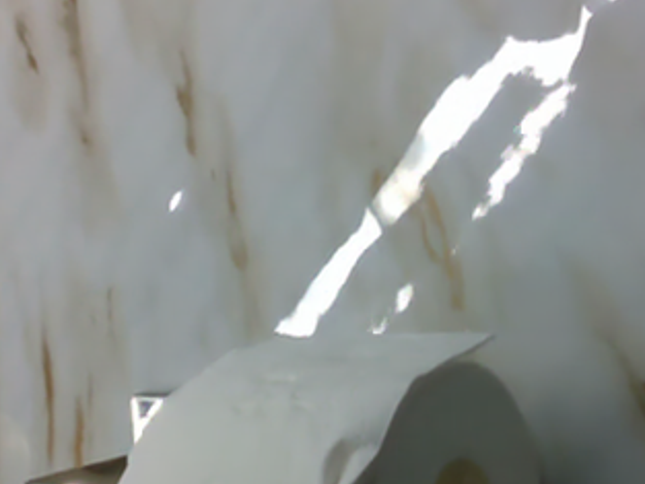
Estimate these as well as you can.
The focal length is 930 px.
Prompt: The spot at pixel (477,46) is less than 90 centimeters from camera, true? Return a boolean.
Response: True

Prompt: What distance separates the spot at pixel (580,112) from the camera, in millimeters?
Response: Approx. 343 millimeters

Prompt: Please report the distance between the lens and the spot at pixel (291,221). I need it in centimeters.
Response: Approx. 42.5 centimeters

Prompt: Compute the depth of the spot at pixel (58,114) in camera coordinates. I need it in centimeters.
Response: Approx. 54.1 centimeters

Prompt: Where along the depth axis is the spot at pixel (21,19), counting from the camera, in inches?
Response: Approx. 22.5 inches

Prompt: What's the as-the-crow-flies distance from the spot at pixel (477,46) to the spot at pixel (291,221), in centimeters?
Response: Approx. 11.5 centimeters

